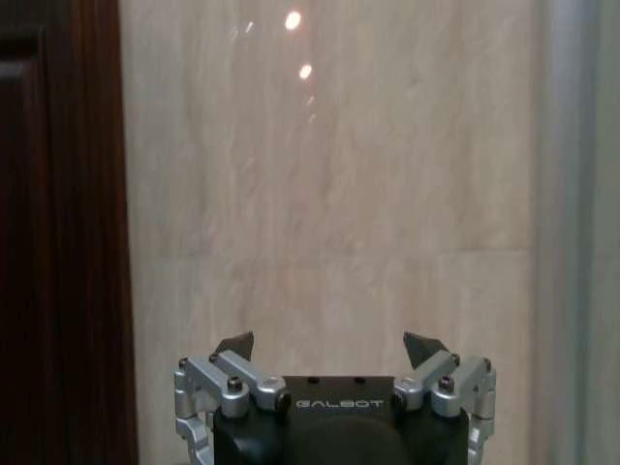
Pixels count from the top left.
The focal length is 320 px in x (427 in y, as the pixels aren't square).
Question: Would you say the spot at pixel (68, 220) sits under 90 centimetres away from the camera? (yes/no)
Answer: Yes.

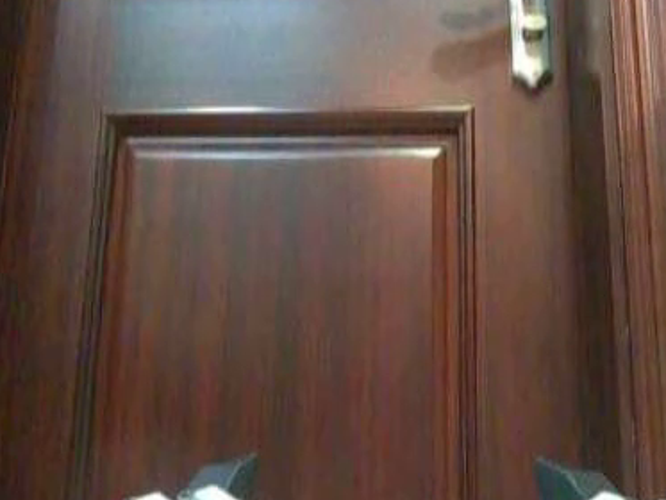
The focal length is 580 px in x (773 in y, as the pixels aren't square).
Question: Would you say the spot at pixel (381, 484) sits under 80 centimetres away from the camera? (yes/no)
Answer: Yes.

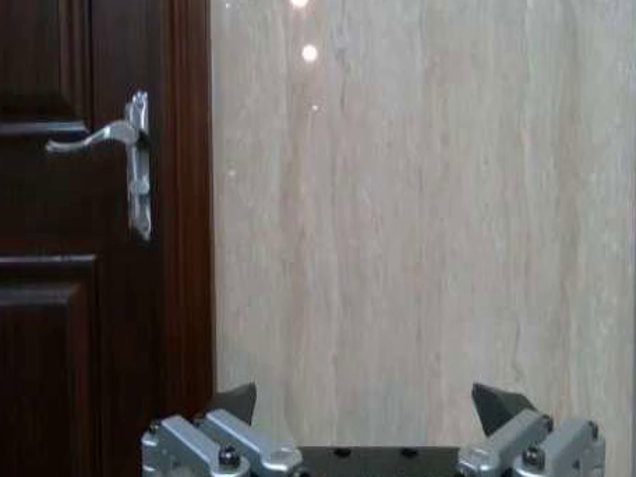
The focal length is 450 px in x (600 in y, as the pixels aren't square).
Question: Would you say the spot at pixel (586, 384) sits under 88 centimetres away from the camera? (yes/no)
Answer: Yes.

